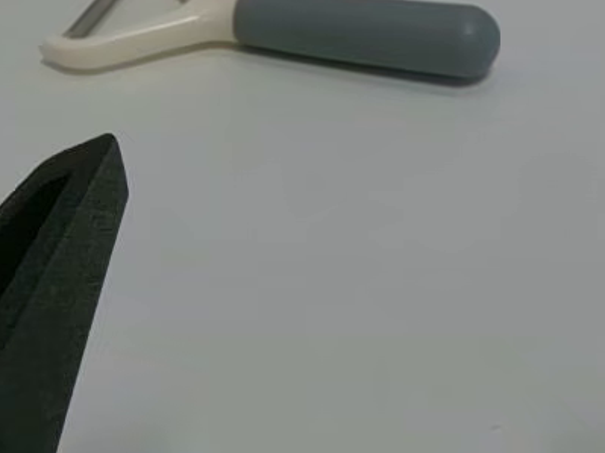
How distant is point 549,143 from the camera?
0.28 m

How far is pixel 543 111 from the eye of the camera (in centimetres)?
28.6

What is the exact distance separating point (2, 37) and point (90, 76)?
0.121 ft

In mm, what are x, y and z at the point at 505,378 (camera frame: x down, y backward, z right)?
(35, -223, 47)

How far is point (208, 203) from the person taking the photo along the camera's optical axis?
0.878 feet

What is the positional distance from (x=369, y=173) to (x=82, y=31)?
10.8 cm

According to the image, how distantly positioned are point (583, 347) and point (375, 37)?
0.375ft

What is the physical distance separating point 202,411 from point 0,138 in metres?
0.11

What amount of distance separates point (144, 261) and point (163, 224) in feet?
0.04

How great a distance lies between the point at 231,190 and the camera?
27.1cm

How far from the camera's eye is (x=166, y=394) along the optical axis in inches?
8.94

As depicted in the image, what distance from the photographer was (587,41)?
1.008 feet

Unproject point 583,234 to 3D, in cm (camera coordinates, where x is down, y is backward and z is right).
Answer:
(0.2, -25.1, 7.4)

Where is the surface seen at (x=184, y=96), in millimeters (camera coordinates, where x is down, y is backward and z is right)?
(-39, -299, -34)

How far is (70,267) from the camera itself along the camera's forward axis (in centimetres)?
11.2

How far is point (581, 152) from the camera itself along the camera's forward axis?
273 millimetres

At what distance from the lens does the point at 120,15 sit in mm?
323
